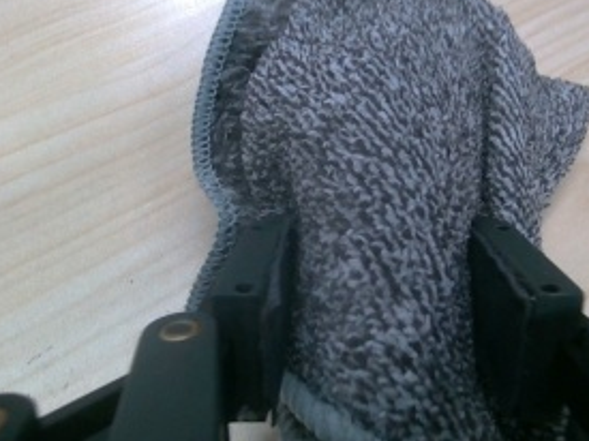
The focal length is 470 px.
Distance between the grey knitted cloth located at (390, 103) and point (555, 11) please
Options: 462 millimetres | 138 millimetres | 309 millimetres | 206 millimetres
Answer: 138 millimetres
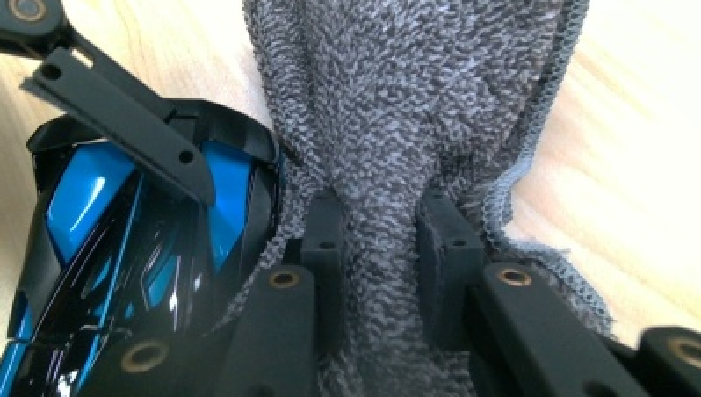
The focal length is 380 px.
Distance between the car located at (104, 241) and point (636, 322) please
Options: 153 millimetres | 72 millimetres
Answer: 153 millimetres
